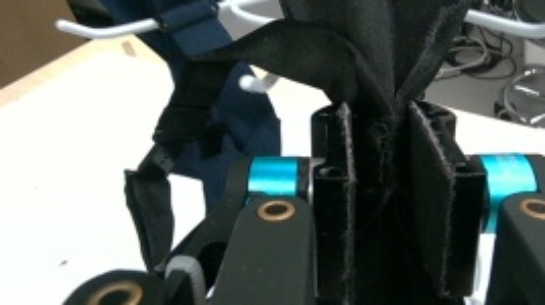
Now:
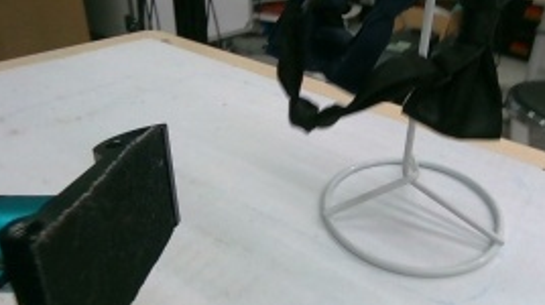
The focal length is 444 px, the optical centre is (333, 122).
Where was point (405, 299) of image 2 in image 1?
out of view
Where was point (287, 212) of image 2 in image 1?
hidden
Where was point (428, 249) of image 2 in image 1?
out of view
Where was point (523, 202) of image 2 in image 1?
hidden
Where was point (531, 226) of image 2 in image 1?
hidden
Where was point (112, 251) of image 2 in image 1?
on the gripper
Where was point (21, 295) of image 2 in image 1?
on the gripper
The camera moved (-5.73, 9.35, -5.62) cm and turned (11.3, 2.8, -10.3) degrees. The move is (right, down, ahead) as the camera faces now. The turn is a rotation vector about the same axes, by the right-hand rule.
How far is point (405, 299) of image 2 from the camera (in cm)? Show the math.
Same point in image 1: out of view, so can't triangulate
Depth ≈ 26.4 cm
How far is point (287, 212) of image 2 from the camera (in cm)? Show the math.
Same point in image 1: hidden, so can't triangulate
Depth ≈ 33.2 cm
